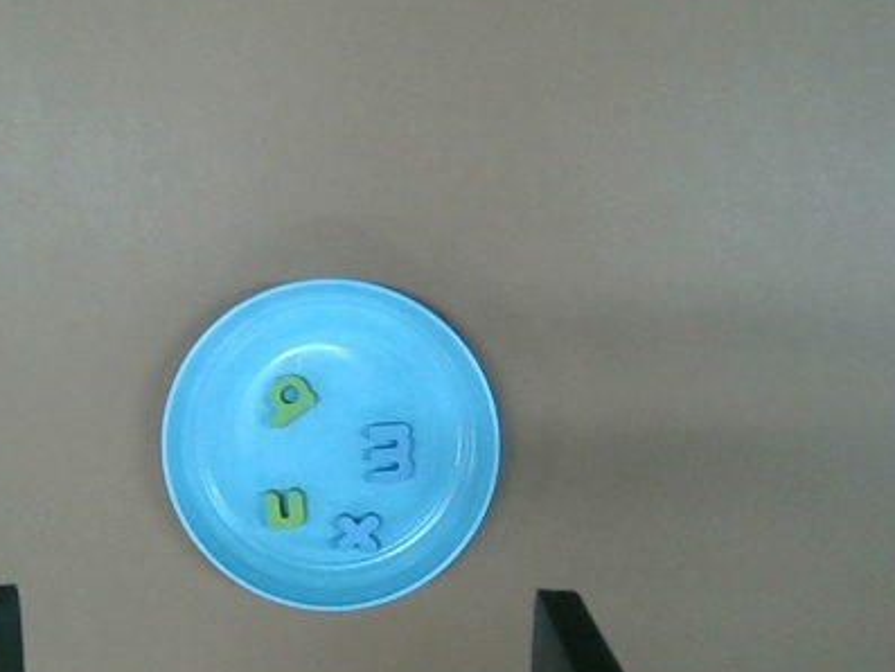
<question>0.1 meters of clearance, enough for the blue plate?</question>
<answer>no</answer>
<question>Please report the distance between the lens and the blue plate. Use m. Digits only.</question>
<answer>0.537</answer>
